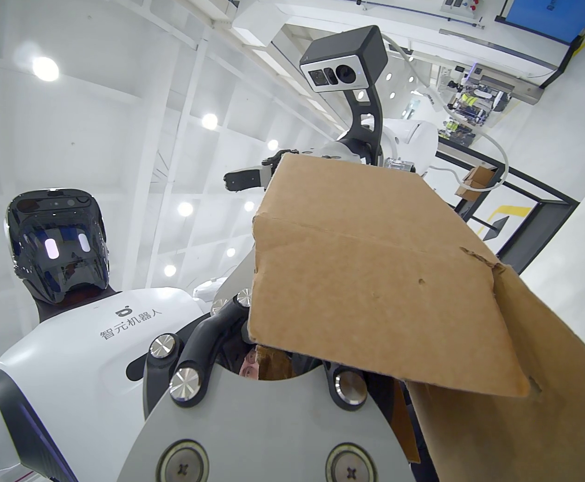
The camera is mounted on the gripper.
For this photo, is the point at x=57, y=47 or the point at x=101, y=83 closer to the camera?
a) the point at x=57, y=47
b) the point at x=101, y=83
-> a) the point at x=57, y=47
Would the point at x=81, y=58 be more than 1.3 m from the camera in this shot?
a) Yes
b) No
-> a) Yes
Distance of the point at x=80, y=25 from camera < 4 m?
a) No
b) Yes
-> b) Yes
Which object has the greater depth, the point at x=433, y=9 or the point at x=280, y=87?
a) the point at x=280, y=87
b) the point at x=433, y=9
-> a) the point at x=280, y=87
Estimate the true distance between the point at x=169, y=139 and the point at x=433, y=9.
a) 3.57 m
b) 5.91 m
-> a) 3.57 m
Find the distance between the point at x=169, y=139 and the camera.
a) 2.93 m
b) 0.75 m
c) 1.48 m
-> a) 2.93 m
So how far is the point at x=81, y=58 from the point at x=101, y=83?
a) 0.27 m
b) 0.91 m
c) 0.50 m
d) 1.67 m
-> a) 0.27 m
